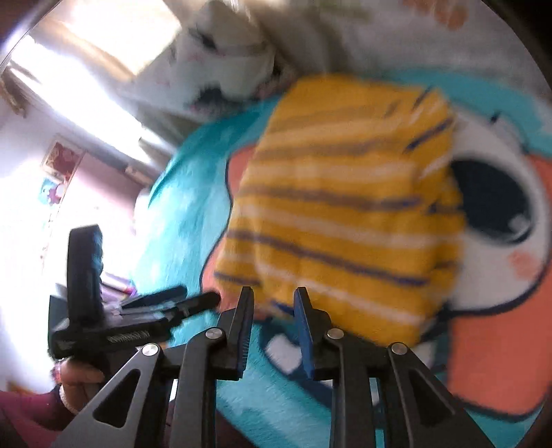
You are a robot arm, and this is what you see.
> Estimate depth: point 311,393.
13.0 centimeters
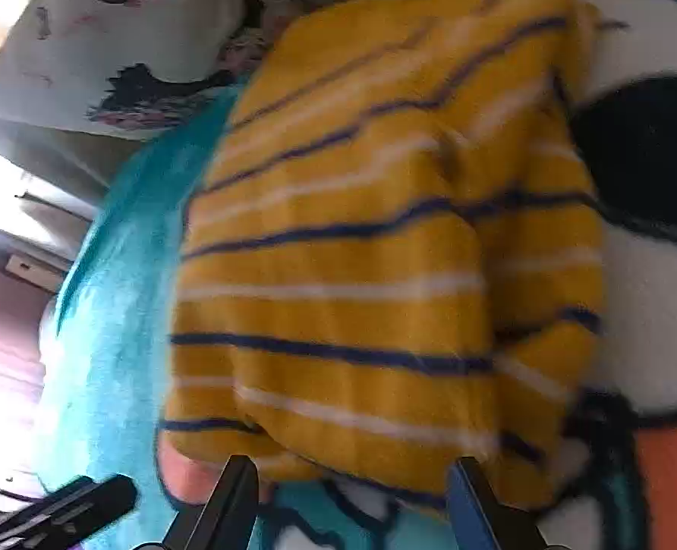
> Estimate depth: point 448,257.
11.2 centimeters
